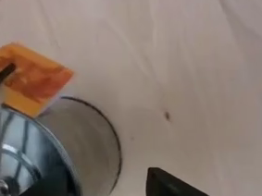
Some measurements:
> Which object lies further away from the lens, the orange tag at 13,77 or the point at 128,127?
The point at 128,127.
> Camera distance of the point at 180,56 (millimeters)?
183 mm.
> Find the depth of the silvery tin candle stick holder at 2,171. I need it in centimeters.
11.0 cm.
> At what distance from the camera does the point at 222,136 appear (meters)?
0.181 m.
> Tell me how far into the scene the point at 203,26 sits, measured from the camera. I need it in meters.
0.181 m.
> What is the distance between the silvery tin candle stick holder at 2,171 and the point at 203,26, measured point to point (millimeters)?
134 mm.
